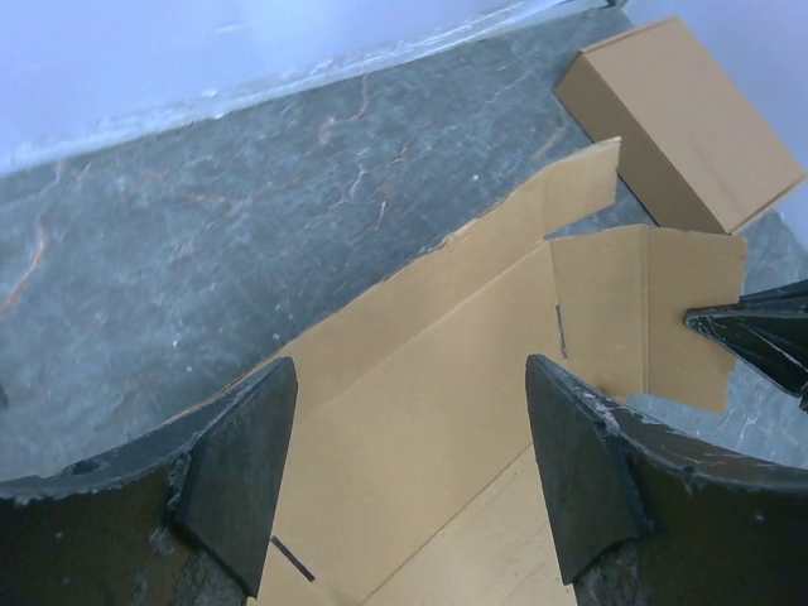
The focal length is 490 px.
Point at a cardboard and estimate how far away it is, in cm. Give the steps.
Position in the image: (705, 164)
Opposite edges: (607, 41), (751, 222)
Size in the image = sqrt((751 - 607)^2 + (222 - 41)^2) = 231 px
Actual size: about 25.8 cm
Distance from the camera = focal length * actual size / size in the image = 490 * 25.8 / 231 = 54.7 cm
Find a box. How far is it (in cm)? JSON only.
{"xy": [410, 505], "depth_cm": 37.2}
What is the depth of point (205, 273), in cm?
42.0
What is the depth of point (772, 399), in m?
0.535
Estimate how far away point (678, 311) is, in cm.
34.7
